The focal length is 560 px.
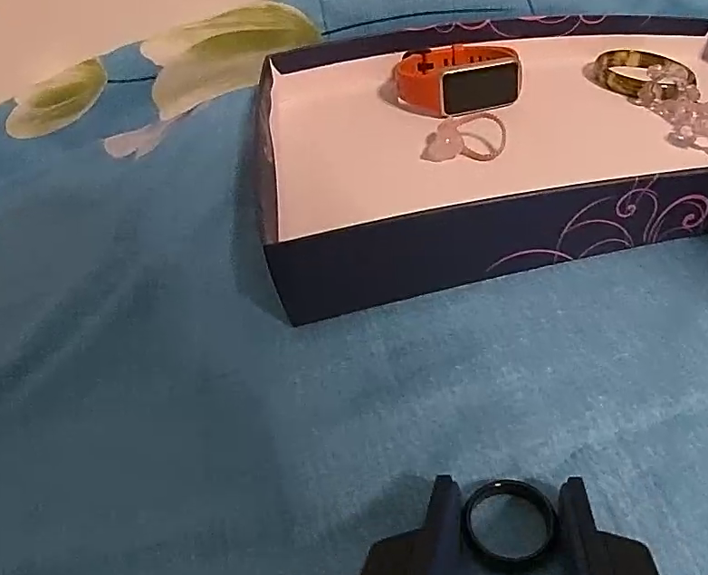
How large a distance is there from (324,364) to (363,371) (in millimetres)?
12

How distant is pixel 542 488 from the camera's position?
120 mm

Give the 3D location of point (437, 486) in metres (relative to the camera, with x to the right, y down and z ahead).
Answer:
(0.017, 0.043, 0.114)

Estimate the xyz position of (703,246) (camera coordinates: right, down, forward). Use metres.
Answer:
(0.124, -0.018, 0.173)

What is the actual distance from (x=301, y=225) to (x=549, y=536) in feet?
0.473

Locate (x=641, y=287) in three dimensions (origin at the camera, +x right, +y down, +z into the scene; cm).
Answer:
(9.2, -0.2, 16.3)

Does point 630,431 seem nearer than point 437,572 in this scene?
No

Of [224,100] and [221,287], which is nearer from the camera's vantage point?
[221,287]

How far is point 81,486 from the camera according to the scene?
5.64 inches

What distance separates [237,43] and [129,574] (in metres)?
0.335

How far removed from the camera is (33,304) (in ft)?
0.697

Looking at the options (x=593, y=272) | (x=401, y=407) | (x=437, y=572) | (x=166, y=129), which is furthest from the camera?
(x=166, y=129)

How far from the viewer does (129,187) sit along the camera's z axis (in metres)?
0.269

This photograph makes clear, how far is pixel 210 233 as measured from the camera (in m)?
0.221

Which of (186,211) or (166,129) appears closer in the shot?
(186,211)

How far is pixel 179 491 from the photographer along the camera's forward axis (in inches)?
5.43

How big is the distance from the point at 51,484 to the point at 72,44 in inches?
13.25

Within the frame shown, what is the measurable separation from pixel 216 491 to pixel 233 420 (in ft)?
0.072

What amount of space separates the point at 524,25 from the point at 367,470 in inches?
10.99

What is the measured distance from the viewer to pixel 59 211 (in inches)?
10.67

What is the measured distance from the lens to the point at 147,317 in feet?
0.626

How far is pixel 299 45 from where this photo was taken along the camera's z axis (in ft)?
1.193

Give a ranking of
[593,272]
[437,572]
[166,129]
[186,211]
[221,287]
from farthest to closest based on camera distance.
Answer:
[166,129], [186,211], [221,287], [593,272], [437,572]
